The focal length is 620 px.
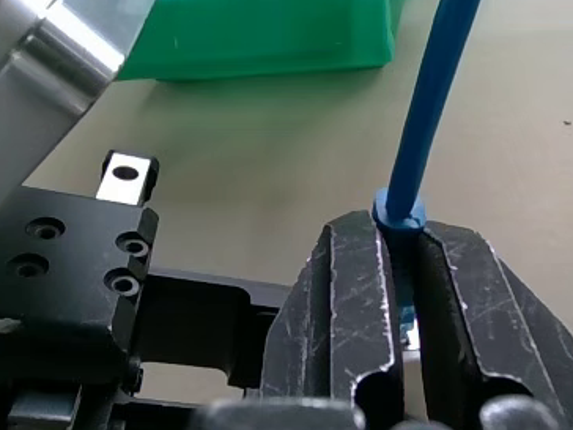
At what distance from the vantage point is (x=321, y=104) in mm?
219

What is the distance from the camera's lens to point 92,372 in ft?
0.33

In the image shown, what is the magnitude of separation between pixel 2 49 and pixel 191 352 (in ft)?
0.27

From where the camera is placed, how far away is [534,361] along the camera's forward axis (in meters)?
0.07

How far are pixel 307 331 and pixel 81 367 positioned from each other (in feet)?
0.15

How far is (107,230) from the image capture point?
115 mm

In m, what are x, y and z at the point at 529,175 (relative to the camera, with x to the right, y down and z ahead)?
(0.067, -0.011, 0.167)

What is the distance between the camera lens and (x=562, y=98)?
6.97 inches

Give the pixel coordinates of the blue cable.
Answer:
(451, 35)

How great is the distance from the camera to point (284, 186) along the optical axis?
7.91 inches

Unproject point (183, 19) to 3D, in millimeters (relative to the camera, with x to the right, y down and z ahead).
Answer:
(-34, -67, 217)

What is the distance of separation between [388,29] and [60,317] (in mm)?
148

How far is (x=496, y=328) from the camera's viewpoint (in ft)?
0.23

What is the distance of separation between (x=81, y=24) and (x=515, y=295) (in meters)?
0.06

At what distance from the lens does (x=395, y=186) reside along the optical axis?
93mm

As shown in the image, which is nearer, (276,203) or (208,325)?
(208,325)

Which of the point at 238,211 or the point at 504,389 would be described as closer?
the point at 504,389

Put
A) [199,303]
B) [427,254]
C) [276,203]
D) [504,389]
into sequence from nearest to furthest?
[504,389] < [427,254] < [199,303] < [276,203]
